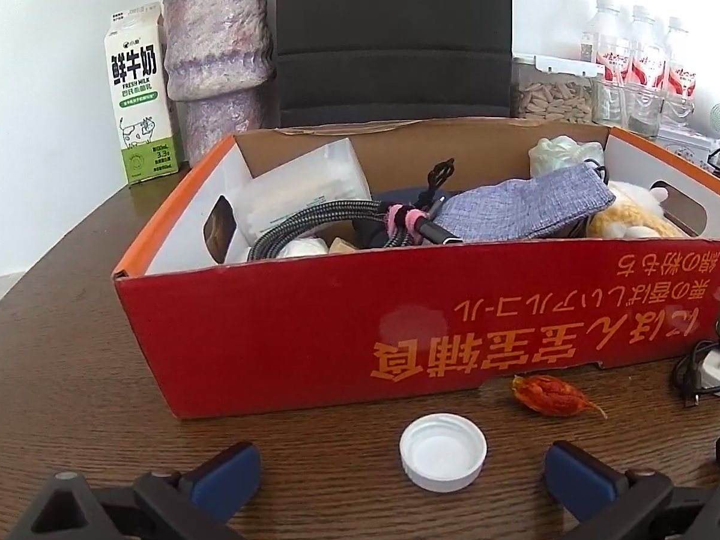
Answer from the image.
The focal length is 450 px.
The side of the image the black paper bag at (393, 23) must move toward to reach the orange dried pod is the right.
In this photo, the way the milk carton at (138, 113) must go, left or right, to reach the black paper bag at (393, 23) is right.
From the camera's view, relative to the white bottle cap at (442, 462), the orange dried pod is on the right.
Horizontal move in the image needed to bring the orange dried pod to the red cardboard box at (348, 330): left.
Toward the white bottle cap at (442, 462), the black paper bag at (393, 23) must move in the image in this vertical direction: down.
